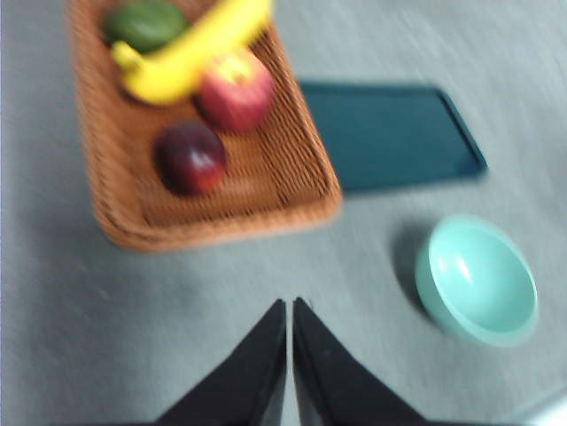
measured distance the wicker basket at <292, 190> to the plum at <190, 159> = 10.7 cm
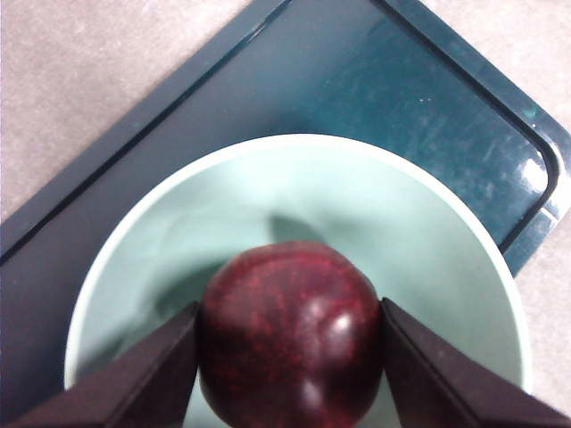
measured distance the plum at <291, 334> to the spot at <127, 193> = 10.1 cm
